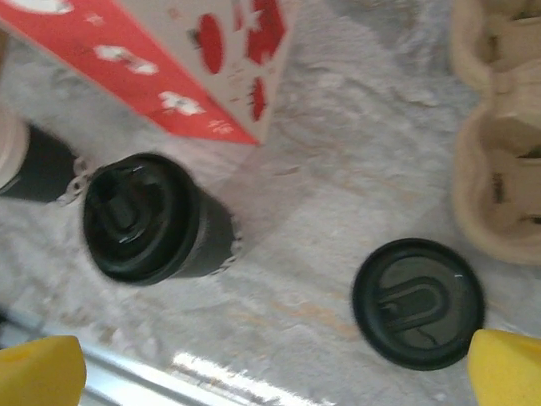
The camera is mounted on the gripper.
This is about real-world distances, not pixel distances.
Q1. How far is the spot at pixel (x=207, y=132) from the spot at pixel (x=461, y=357)? Roughly is fine. Tell me briefly.
A1. 0.27 m

Q2. Guess how far the spot at pixel (x=418, y=76) is from the lens. Roughly is fine. Tell me briefly.
A2. The camera is 0.33 m from the spot at pixel (x=418, y=76).

Q3. How much extra distance from the camera does the spot at pixel (x=272, y=317) have compared with the spot at pixel (x=422, y=331)? Roughly is fine. Tell me briefly.
A3. Approximately 0.07 m.

Q4. Is the spot at pixel (x=362, y=405) further back in the scene than the spot at pixel (x=207, y=132)? Yes or no?
A4. No.

